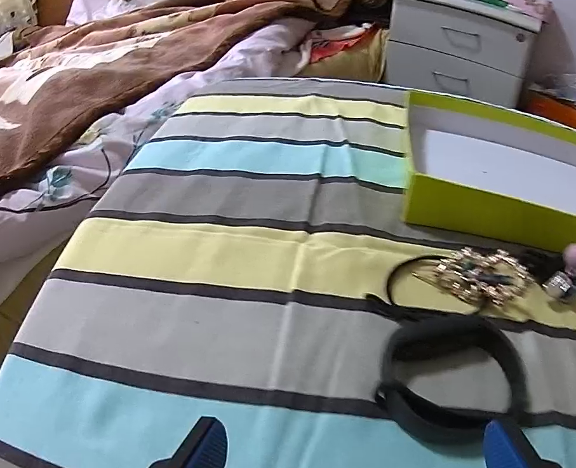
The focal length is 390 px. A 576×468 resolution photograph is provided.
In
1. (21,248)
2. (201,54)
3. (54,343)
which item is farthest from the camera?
(201,54)

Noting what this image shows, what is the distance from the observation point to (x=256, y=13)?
81.0cm

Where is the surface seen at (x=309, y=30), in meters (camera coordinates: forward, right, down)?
(0.933, 0.034, -0.540)

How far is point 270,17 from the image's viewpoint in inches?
30.98

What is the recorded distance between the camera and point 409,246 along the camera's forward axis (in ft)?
0.677

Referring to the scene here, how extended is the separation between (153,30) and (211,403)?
116.8 cm

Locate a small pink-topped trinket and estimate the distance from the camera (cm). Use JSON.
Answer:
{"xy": [569, 275], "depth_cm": 17.0}

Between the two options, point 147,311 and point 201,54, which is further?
point 201,54

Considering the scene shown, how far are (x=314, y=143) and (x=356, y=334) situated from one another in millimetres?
175

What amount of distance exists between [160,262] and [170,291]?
2.3 cm

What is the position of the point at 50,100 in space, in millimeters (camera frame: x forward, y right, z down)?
(563, -416, -251)

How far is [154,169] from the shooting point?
28.0 cm

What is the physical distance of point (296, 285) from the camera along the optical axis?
0.616 ft

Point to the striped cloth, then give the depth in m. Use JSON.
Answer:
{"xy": [246, 324], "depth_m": 0.172}

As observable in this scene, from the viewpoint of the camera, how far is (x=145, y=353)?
162mm

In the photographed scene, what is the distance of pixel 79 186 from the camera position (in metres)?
0.445

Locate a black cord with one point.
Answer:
(389, 282)

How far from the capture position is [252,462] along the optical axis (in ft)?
0.407

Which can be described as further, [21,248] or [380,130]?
[21,248]

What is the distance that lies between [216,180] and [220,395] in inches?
6.08
